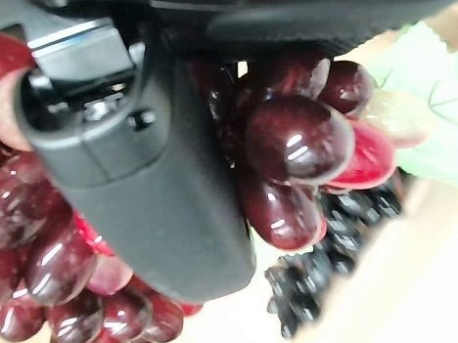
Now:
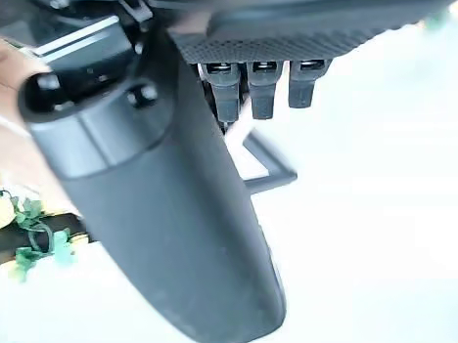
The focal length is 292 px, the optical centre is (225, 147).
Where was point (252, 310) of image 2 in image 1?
moved
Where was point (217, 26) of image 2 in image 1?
on the gripper
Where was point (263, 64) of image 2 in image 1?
moved
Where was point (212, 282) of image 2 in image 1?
moved
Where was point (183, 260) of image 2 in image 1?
moved
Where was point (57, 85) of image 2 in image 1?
on the gripper
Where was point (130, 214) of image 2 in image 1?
moved
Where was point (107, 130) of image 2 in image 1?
moved
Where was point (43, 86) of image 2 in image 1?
on the gripper
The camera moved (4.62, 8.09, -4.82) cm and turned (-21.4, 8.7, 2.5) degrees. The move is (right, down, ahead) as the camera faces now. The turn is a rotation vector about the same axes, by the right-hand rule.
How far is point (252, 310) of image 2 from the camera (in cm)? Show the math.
Match in image 1: it moved, so can't triangulate
Estimated depth: about 7.9 cm
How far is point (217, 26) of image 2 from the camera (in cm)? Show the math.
Match in image 1: it moves with the camera, so can't triangulate
Estimated depth: about 5.9 cm
